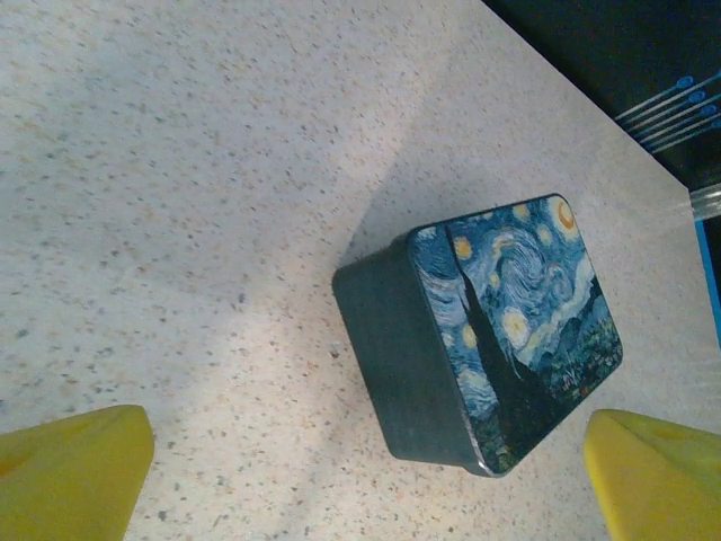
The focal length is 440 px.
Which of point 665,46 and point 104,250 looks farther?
point 665,46

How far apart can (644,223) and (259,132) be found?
1.809 ft

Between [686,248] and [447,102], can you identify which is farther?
[686,248]

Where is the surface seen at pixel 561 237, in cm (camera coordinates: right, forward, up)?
(13.8, 29.9, 2.2)

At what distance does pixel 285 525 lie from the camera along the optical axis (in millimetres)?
218

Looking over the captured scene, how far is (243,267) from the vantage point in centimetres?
24.1

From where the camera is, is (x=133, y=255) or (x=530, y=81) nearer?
(x=133, y=255)

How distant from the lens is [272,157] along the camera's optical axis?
10.66 inches

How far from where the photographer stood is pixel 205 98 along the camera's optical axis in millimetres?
254

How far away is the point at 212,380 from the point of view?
0.709ft

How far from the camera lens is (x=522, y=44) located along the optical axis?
0.514m

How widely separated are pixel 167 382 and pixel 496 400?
6.31 inches

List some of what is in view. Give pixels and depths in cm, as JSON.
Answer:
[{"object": "tin", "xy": [506, 327], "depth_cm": 24.0}]

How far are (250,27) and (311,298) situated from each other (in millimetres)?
183

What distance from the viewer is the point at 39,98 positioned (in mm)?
204

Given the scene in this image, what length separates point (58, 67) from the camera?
0.212 metres

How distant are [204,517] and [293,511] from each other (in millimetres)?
45

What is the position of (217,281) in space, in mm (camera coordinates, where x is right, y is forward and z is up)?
(-75, 231, -6)
